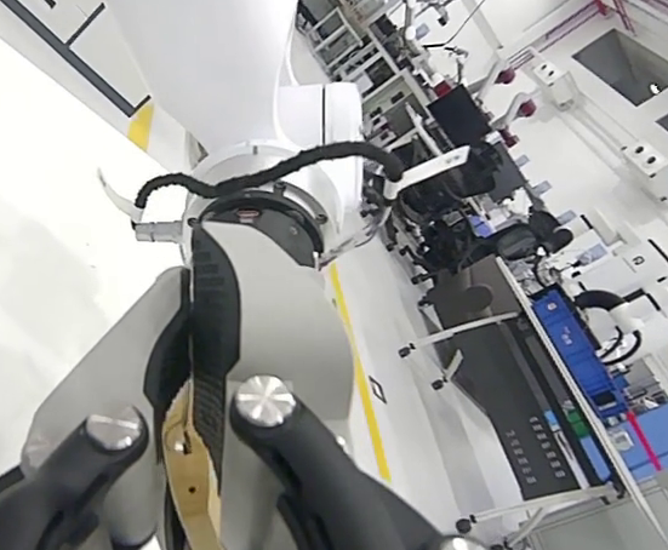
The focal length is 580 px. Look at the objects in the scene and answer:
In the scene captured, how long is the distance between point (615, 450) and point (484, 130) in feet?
9.686

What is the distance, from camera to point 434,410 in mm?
3437

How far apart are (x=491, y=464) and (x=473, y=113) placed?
2768 mm

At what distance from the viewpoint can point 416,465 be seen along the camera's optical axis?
2.753 metres

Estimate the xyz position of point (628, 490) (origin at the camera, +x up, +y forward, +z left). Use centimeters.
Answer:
(-89.5, 275.8, -119.9)

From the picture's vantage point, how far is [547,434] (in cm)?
301.4

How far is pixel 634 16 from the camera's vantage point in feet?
21.849

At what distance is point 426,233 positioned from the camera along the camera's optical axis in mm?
5065

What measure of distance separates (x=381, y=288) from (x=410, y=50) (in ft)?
10.563

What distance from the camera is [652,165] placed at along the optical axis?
670.4 cm

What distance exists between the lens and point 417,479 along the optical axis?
2.679m

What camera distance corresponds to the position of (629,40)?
264.79 inches

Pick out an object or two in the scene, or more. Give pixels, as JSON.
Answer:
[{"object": "flat tan key", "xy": [192, 492]}]

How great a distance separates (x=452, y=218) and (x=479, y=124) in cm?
77.9

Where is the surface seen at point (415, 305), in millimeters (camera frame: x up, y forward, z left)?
(-226, 4424, -559)

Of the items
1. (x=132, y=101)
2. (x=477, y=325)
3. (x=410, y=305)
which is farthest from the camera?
(x=410, y=305)

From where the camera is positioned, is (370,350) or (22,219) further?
(370,350)

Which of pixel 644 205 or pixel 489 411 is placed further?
pixel 644 205
